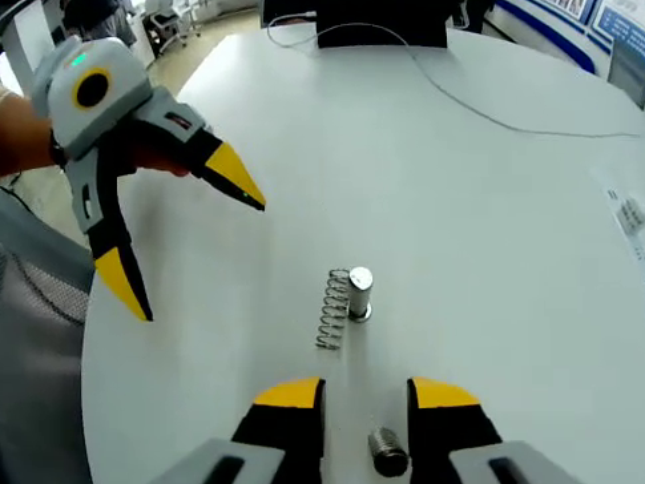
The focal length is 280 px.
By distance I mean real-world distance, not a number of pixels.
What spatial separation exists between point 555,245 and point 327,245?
7.78 inches

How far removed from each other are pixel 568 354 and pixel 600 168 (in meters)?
0.275

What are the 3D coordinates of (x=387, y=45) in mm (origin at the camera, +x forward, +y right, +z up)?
(371, 93, 326)

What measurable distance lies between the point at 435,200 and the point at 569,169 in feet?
0.648

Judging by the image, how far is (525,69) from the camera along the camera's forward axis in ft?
1.130

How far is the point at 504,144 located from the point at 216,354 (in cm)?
33.2

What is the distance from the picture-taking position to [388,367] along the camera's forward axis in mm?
158

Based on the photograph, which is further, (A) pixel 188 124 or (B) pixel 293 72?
(B) pixel 293 72

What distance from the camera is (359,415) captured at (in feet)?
0.476

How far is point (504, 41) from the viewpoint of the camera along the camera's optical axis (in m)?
0.416

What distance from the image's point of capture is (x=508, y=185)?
0.708 feet

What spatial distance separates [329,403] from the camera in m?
0.150

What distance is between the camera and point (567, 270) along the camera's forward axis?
0.556 ft

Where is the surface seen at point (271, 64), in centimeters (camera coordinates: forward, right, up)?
(35.8, -8.6, 26.6)

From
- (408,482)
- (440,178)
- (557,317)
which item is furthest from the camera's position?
(440,178)

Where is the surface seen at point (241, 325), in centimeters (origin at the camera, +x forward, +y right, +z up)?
(18.0, -5.7, -5.6)

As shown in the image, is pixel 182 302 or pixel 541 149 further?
pixel 541 149

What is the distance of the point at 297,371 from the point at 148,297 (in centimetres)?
13.7

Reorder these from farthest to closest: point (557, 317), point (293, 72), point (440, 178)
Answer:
point (293, 72) → point (440, 178) → point (557, 317)

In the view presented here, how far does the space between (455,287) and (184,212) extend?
0.765 ft

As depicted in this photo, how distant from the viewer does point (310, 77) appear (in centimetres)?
32.4

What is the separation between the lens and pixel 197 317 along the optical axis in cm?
18.5
